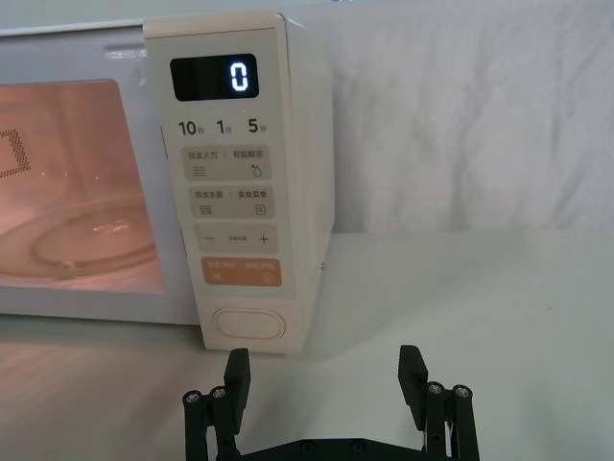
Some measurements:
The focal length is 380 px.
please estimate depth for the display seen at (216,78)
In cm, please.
About 21.8 centimeters.
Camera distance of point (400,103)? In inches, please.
Depth: 20.9 inches.
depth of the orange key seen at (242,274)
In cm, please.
That's 27.0 centimeters.
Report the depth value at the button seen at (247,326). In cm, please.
I'd say 28.9 centimeters.
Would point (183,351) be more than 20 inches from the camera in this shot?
nope
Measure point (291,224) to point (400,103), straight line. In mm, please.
They're about 362 millimeters apart.
